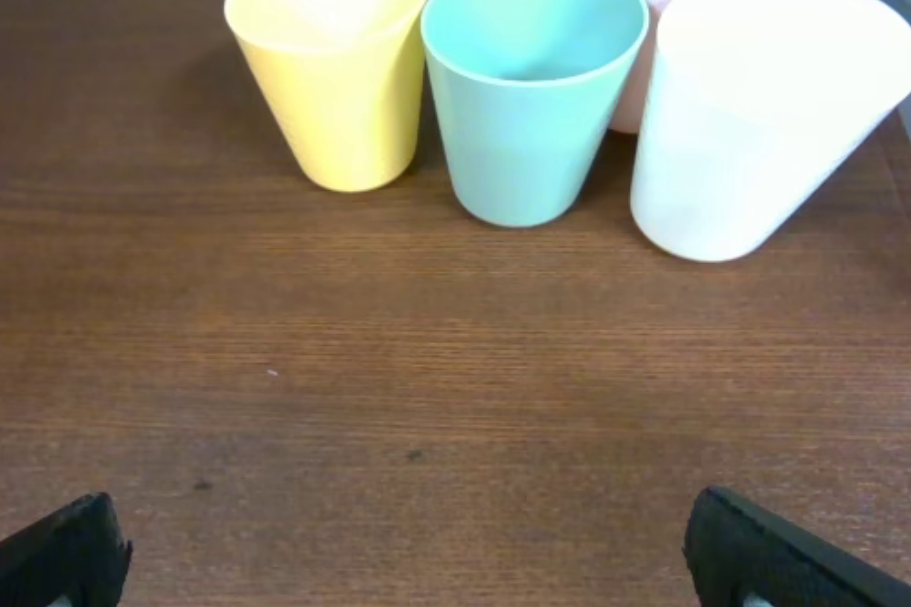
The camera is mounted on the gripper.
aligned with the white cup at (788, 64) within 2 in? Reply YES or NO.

NO

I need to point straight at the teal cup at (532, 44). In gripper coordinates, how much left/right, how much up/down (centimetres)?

The alignment correction needed for the teal cup at (532, 44) in the gripper's own frame is 5.0 cm to the right and 6.5 cm up.

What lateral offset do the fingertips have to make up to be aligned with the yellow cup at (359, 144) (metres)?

0.022 m to the left, roughly.

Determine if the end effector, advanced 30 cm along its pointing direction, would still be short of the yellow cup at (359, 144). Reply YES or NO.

NO

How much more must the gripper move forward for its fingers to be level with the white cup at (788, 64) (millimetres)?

I'd say 140 mm.

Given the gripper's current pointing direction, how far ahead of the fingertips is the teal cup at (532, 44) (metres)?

The teal cup at (532, 44): 0.199 m.

